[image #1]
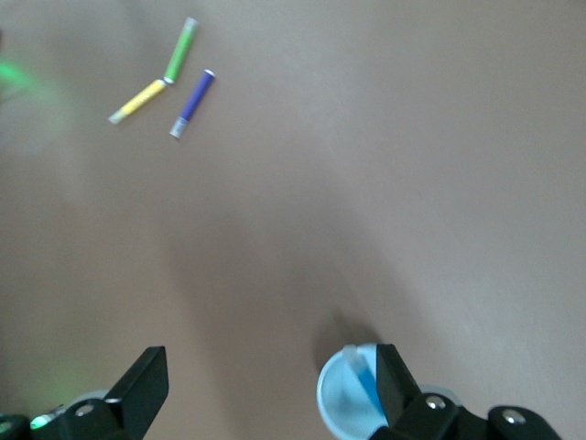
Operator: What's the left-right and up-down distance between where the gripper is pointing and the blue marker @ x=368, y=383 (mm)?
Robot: Right: 90 mm, down: 134 mm.
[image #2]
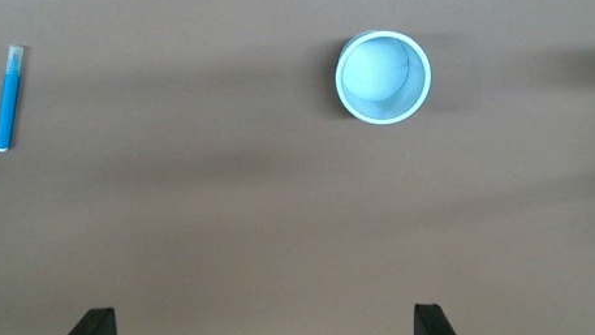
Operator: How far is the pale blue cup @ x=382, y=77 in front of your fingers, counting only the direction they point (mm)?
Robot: 421 mm.
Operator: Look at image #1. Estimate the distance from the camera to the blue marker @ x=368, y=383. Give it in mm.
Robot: 370 mm.
